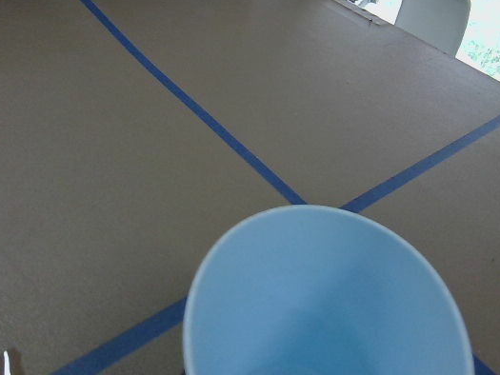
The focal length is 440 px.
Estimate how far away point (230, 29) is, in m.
0.493
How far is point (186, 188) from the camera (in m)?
0.280
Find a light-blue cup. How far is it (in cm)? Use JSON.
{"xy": [308, 289], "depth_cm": 17.2}
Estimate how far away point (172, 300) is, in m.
0.217
